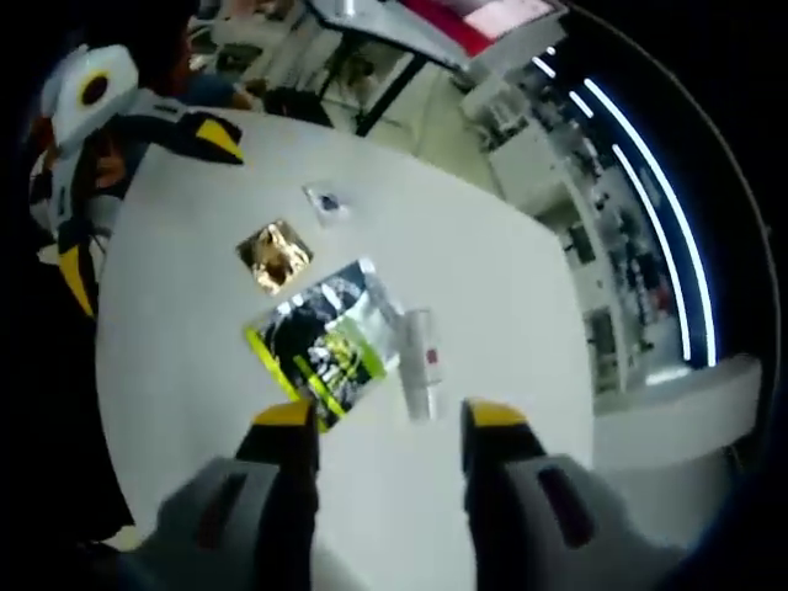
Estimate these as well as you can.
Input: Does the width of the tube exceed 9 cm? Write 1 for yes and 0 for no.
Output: 0
